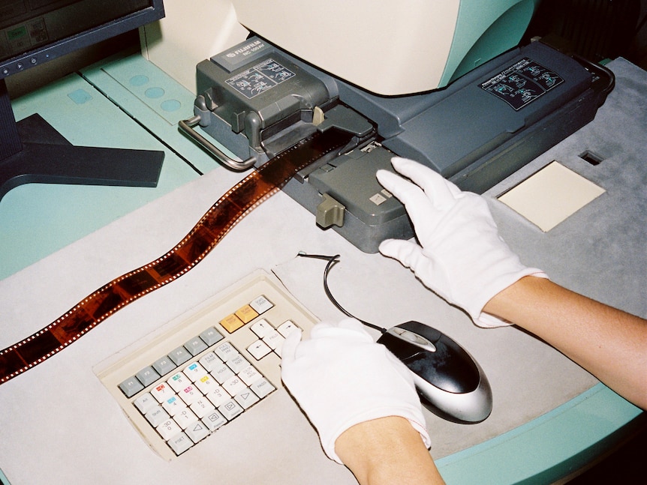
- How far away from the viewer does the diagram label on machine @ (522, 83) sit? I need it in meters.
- About 1.072 m.
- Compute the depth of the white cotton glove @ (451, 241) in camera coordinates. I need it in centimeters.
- About 95.5 cm.
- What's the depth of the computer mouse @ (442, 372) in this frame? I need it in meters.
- About 0.843 m.
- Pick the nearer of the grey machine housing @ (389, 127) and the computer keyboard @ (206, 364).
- The computer keyboard.
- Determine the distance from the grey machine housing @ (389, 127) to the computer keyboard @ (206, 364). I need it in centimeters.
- About 33.4 cm.
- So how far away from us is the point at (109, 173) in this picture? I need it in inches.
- About 40.5 in.
